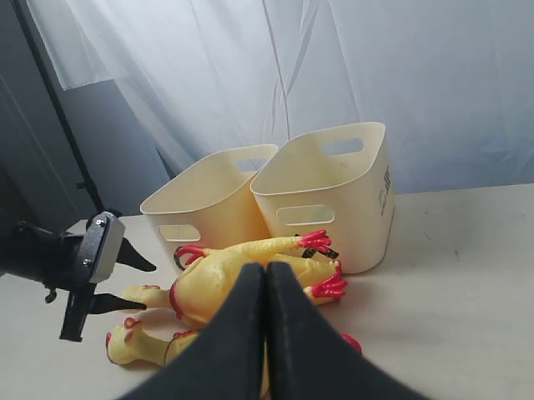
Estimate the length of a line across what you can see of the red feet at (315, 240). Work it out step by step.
Actual size ≈ 3.4 cm
Edge pixels: (300, 240), (330, 240)
Size in pixels = 330 − 300 = 30 px
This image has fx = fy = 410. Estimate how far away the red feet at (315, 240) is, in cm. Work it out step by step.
Distance from the camera = focal length × actual size / size in pixels = 410 × 3.4 / 30 = 46.5 cm
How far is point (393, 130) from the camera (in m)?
0.818
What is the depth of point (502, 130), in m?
0.732
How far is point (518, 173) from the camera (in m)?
0.757
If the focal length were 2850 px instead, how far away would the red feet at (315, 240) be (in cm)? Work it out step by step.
Distance from the camera = focal length × actual size / size in pixels = 2850 × 3.4 / 30 = 323.0 cm
